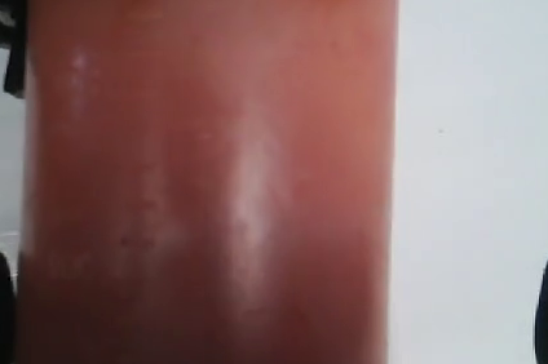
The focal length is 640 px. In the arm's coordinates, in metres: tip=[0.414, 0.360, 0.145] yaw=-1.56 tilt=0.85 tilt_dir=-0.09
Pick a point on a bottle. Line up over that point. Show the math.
Bottle: at (210, 230)
Spot straight below the gripper: (273, 331)
Error right in the picture: about -0.015 m
Error up in the picture: about 0.003 m
Picture right, in the arm's axes = (cos(yaw), sin(yaw)) = (cos(-1.56), sin(-1.56)) = (0.011, -1.000)
Picture up, in the arm's axes = (-sin(yaw), cos(yaw)) = (1.000, 0.011)
Move = error right * picture right + error up * picture up = -0.015 * (0.011, -1.000) + 0.003 * (1.000, 0.011) = (0.003, 0.015) m
New position = tip + move = (0.414, 0.360) + (0.003, 0.015) = (0.417, 0.375) m
Length of the move = sqrt(0.003^2 + 0.015^2) = 0.015 m
Already lined up (within 0.02 m)? 0.015 < 0.02, so yes
